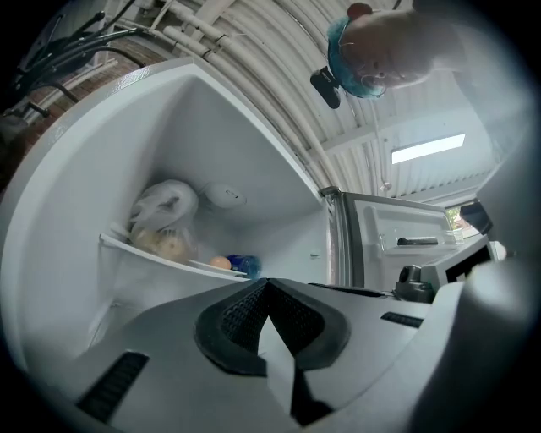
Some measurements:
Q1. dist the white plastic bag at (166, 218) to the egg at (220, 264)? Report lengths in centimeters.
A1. I'd say 17.3cm.

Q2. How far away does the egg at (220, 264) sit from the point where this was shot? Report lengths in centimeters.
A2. It's roughly 28.7cm from the lens.

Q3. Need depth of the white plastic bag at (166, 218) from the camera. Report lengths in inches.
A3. The white plastic bag at (166, 218) sits about 10.2in away.

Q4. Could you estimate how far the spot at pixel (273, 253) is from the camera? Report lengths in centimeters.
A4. Looks like 40.9cm.

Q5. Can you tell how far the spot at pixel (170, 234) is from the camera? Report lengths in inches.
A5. Roughly 11.8in from the viewpoint.

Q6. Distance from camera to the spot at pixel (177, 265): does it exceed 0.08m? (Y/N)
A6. Y

